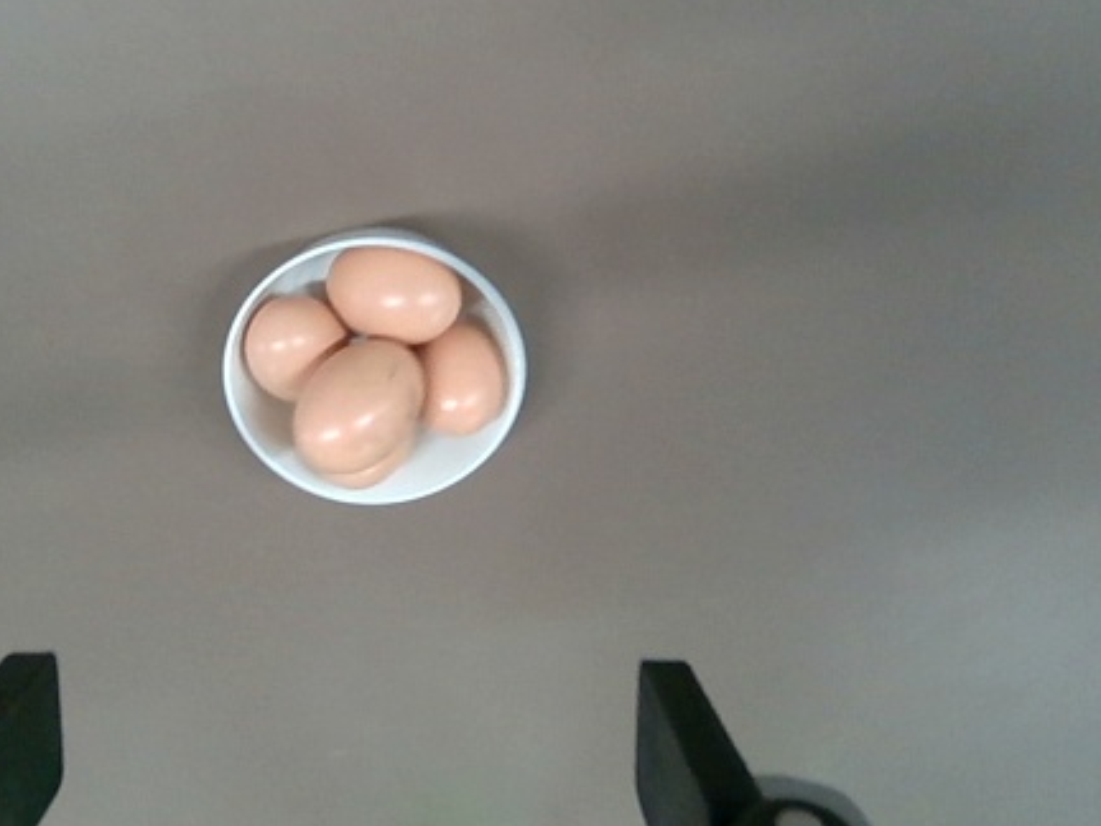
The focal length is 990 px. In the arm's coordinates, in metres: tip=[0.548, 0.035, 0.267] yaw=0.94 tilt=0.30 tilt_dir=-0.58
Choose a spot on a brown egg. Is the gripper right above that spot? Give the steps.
Brown egg: pixel (401, 294)
Spot straight below the gripper: (375, 236)
Offset right in the picture ≈ 0.010 m
Offset up in the picture ≈ -0.022 m
Picture right, in the arm's axes = (cos(yaw), sin(yaw)) = (cos(0.94), sin(0.94)) = (0.590, 0.808)
Picture up, in the arm's axes = (-sin(yaw), cos(yaw)) = (-0.808, 0.590)
Move = offset right * picture right + offset up * picture up = 0.010 * (0.590, 0.808) + (-0.022) * (-0.808, 0.590) = (0.024, -0.005) m
Goal = tip + move = (0.548, 0.035) + (0.024, -0.005) = (0.572, 0.030) m
Length of the move = sqrt(0.024^2 + (-0.005)^2) = 0.025 m
Lined up (within 0.02 m)? 0.025 >= 0.02, so no
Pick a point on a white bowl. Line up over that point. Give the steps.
White bowl: pixel (442, 460)
Spot straight below the gripper: (375, 236)
Offset right in the picture ≈ 0.025 m
Offset up in the picture ≈ -0.098 m
Picture right, in the arm's axes = (cos(yaw), sin(yaw)) = (cos(0.94), sin(0.94)) = (0.590, 0.808)
Picture up, in the arm's axes = (-sin(yaw), cos(yaw)) = (-0.808, 0.590)
Move = offset right * picture right + offset up * picture up = 0.025 * (0.590, 0.808) + (-0.098) * (-0.808, 0.590) = (0.094, -0.038) m
Goal = tip + move = (0.548, 0.035) + (0.094, -0.038) = (0.642, -0.003) m
Length of the move = sqrt(0.094^2 + (-0.038)^2) = 0.101 m
Lined up already (within 0.02 m)? 0.101 >= 0.02, so no
